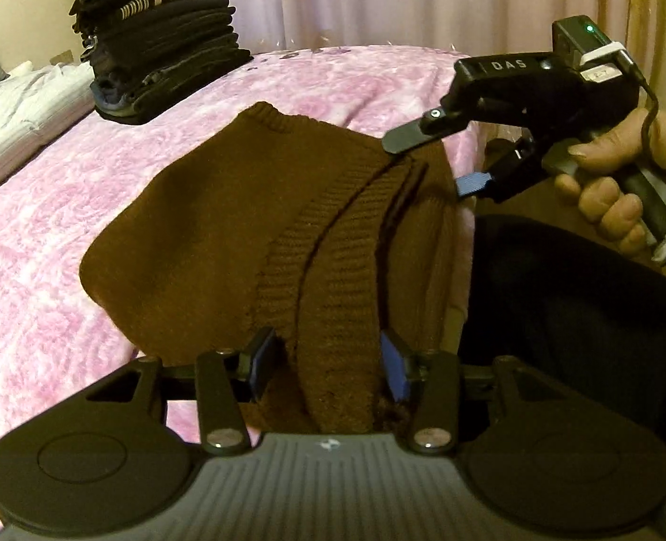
> is the pink bedspread seen at (52, 186) more distant from the lens than point (97, 308)
(yes/no)
Yes.
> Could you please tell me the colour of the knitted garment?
The knitted garment is brown.
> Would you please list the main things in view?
Knitted garment, patterned bedspread, stack of dark clothes, two grippers, a hand, curtain
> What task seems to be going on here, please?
Handling or folding a garment
